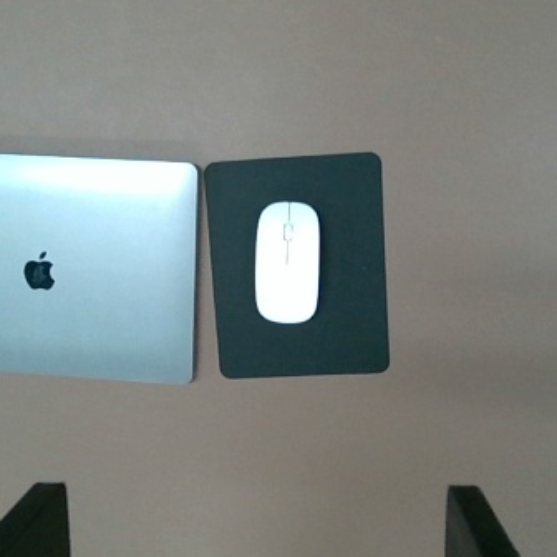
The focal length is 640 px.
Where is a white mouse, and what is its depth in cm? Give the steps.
Position in the image: (289, 262)
Opposite edges: (287, 201), (287, 324)
Span in pixels = 324 - 201 = 123 px
Physical span ~ 11.3 cm
Depth = focal length * physical span / span in pixels = 640 * 11.3 / 123 = 58.8 cm
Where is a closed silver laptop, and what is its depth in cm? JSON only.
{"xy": [37, 269], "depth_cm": 61.3}
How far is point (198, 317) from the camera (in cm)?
62.0
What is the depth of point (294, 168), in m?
0.594
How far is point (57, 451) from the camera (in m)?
0.649
